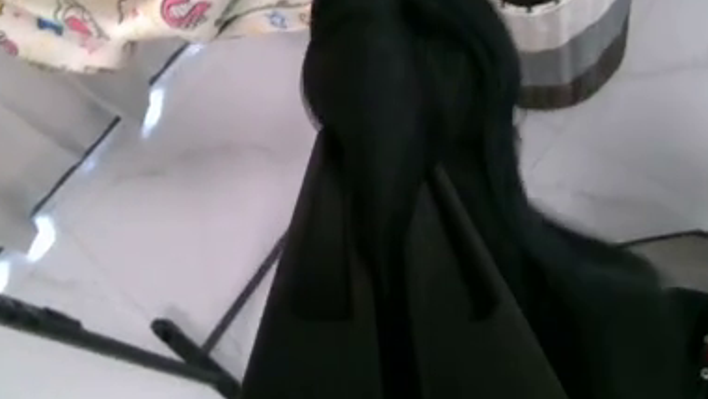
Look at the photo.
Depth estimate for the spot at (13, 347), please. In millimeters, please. 1354
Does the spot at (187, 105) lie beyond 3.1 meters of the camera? Nope.
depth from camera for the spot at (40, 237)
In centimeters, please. 146.3
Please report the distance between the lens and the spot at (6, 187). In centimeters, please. 140.5
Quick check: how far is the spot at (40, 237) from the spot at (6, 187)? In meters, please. 0.148
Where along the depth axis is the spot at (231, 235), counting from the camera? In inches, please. 52.9
